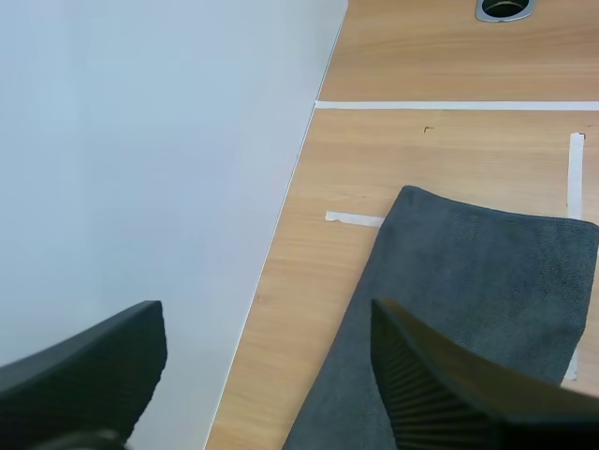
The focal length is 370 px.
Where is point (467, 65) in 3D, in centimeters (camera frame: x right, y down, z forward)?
(20.3, -19.8, 45.4)

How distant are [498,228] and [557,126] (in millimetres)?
145

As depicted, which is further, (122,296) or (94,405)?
(122,296)

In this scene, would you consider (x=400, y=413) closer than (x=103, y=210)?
Yes

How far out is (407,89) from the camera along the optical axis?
467mm

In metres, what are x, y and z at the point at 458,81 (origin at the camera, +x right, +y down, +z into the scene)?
(0.189, -0.176, 0.449)

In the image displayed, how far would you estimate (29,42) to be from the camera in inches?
6.74

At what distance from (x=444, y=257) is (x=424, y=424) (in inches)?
11.77

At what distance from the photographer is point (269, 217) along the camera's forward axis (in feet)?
1.388

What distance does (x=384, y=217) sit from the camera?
40.6 centimetres

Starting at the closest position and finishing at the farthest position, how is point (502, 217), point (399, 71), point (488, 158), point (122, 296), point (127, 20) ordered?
point (127, 20) → point (122, 296) → point (502, 217) → point (488, 158) → point (399, 71)

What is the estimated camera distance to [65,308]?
0.205 m

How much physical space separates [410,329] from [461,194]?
1.105 feet

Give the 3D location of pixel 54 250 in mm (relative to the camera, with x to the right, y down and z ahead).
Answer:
(-136, 15, 195)

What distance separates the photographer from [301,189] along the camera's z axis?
45.2 cm

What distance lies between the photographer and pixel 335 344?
0.353m

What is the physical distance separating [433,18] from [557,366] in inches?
17.90

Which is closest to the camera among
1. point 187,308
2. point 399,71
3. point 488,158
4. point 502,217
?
point 187,308

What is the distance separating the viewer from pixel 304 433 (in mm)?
335

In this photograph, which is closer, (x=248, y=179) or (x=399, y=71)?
(x=248, y=179)

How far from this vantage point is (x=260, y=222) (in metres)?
0.405

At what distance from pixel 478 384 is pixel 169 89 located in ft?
0.860

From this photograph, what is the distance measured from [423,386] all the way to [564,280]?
0.312 meters
